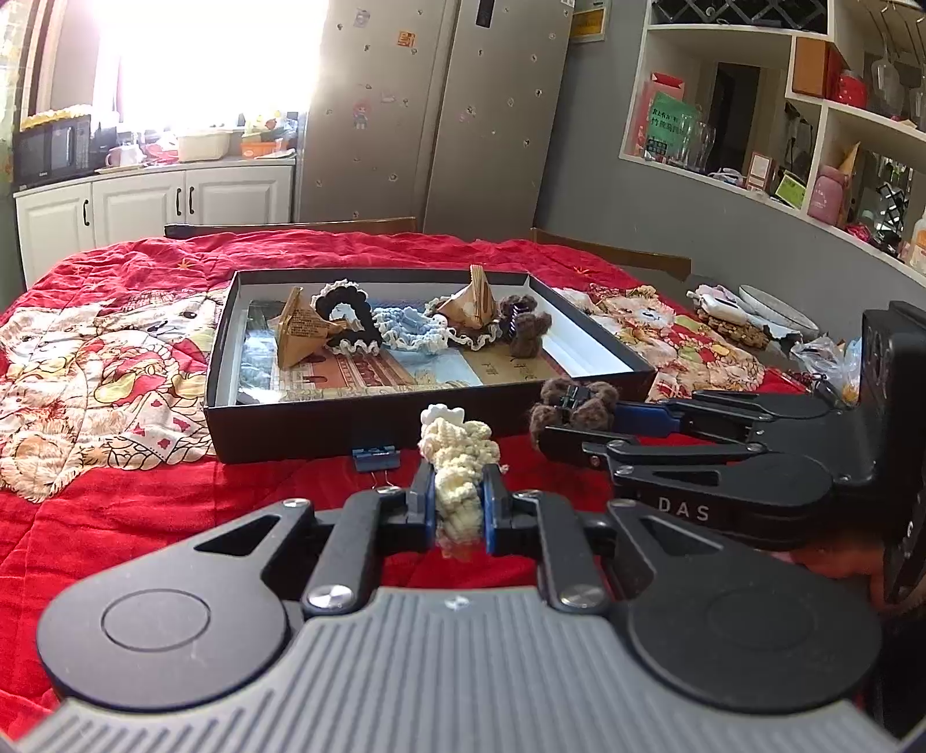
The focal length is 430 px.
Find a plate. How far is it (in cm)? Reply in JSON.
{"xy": [764, 304], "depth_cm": 75.4}
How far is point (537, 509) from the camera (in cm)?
9.5
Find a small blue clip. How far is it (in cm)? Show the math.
Pixel: (377, 458)
Opposite edges: (353, 462), (400, 456)
Size in pixels = sqrt((400 - 353)^2 + (462 - 456)^2) = 47 px
Real size ≈ 2.8 cm
Distance from the camera = focal length * real size / size in pixels = 430 * 2.8 / 47 = 25.6 cm
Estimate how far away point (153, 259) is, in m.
0.450
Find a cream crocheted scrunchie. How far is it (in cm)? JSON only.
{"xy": [460, 464], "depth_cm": 13.8}
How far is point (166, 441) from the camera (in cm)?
21.5
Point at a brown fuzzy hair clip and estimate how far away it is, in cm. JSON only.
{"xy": [573, 403], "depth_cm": 23.3}
